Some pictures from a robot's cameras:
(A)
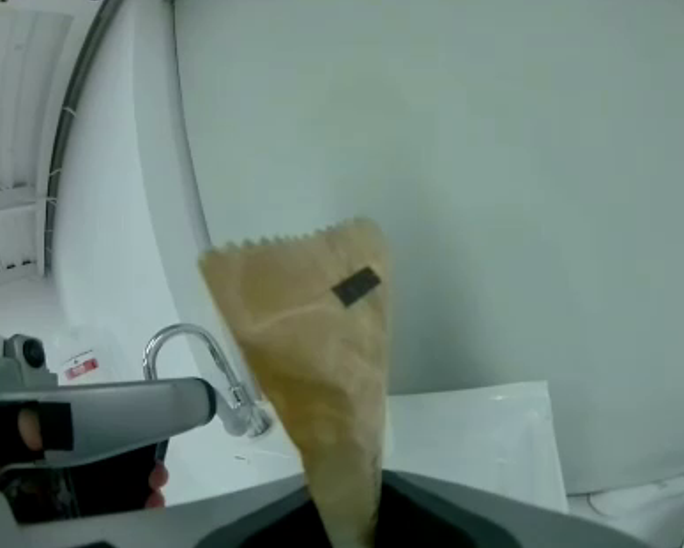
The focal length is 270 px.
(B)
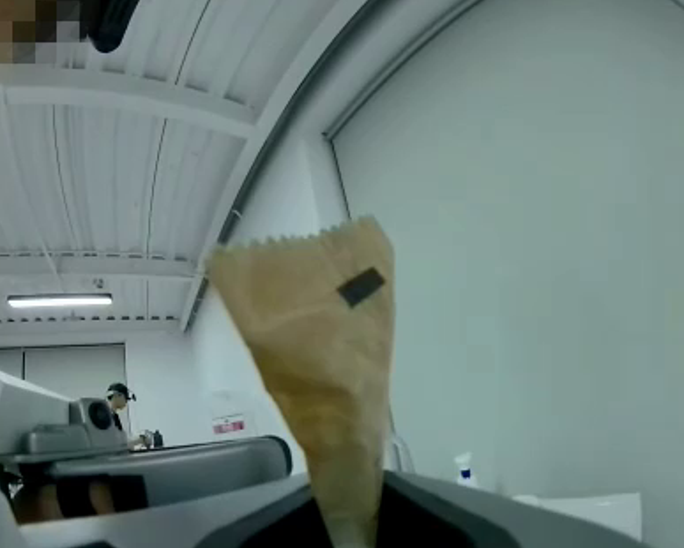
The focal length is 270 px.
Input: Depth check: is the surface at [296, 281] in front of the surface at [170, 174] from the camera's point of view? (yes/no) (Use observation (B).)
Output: yes
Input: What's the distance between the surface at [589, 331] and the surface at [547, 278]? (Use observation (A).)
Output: 11.8 centimeters
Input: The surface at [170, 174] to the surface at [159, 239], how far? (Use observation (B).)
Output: 81.0 centimeters
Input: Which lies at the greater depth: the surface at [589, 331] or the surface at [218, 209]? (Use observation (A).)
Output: the surface at [218, 209]
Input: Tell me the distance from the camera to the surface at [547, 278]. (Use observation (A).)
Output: 36.3 centimeters
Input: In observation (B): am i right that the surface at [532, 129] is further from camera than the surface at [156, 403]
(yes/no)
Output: no
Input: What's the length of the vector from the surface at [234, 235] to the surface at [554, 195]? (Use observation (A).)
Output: 72.1 centimeters
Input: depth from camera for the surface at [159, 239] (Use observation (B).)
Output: 235.5 centimeters
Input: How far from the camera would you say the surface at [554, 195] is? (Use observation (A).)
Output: 35.1 centimeters
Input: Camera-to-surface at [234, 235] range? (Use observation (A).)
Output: 72.9 centimeters
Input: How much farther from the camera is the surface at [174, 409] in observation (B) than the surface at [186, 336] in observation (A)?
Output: 258.0 centimeters
